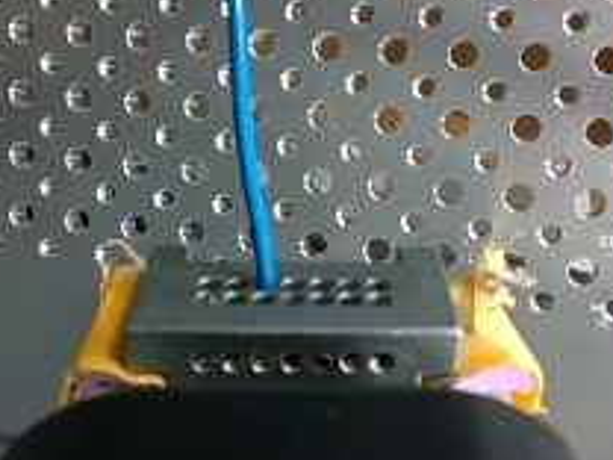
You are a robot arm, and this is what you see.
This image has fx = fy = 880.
camera to the point at (343, 219) distance pls
Options: 270 millimetres | 860 millimetres | 482 millimetres | 1533 millimetres
Answer:
270 millimetres
please estimate depth for the point at (325, 1)
Options: 159 millimetres | 262 millimetres
Answer:
262 millimetres
How far is the point at (564, 131) from where the picture was taken?
Options: 254 millimetres | 598 millimetres | 389 millimetres | 165 millimetres
Answer:
254 millimetres
